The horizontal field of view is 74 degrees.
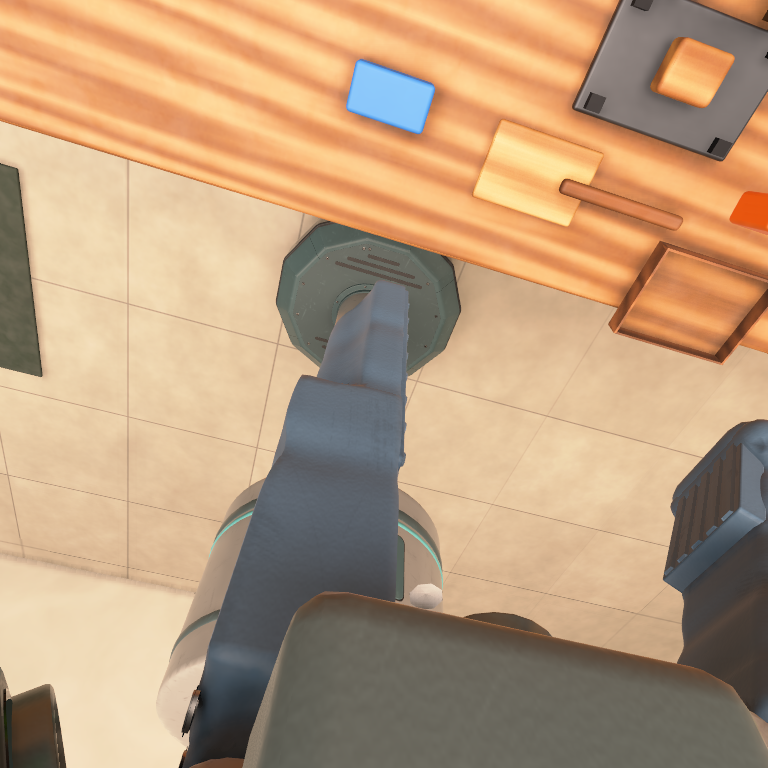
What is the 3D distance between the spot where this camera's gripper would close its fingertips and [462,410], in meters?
1.756

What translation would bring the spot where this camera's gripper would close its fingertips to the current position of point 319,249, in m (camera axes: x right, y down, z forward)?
(-0.174, -0.341, 1.203)

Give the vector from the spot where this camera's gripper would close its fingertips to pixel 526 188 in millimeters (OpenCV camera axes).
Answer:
(168, -221, 466)

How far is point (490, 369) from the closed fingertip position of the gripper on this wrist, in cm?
166.2

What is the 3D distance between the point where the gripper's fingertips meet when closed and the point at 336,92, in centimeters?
52.9

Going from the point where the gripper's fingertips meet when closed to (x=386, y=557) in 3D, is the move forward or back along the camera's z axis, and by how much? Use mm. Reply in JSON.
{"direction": "back", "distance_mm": 83}

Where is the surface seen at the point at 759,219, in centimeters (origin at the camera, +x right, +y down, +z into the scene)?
(24.9, -10.9, 34.0)

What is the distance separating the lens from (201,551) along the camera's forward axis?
2.430 metres

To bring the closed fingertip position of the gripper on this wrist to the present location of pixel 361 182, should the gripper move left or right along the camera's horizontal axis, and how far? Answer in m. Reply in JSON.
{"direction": "left", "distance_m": 0.031}

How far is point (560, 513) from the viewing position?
2.171 metres

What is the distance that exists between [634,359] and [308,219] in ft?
3.798

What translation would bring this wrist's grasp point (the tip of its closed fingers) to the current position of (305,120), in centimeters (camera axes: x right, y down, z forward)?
(-9.4, -29.0, 44.1)

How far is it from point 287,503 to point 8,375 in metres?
2.265

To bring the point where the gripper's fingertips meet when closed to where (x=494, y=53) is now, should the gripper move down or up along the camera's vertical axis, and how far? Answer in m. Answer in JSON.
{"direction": "up", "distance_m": 0.338}

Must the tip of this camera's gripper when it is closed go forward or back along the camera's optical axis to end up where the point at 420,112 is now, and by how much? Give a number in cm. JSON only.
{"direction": "forward", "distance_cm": 40.4}

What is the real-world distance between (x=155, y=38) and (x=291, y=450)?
2.133 ft

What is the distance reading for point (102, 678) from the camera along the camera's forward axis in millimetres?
2217

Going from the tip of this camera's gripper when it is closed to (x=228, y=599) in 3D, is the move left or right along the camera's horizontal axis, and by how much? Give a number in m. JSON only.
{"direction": "left", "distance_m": 0.021}

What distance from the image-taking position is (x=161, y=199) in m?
1.486

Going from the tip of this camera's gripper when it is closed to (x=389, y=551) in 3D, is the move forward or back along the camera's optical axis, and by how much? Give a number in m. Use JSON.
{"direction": "back", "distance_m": 0.082}
